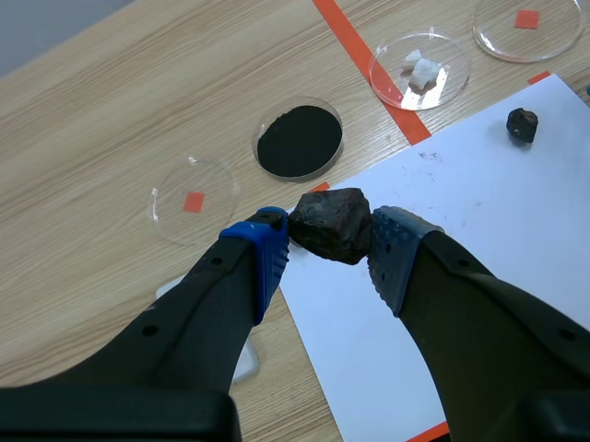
Camera-to-dark lumpy mineral chunk @ (332,224) range? Answer in inches.
=> 5.3 inches.
Let me know the depth of point (538,311). Answer in inches.
=> 3.1 inches.
Need depth of point (152,271) from the camera. Answer in inches.
=> 13.6 inches.
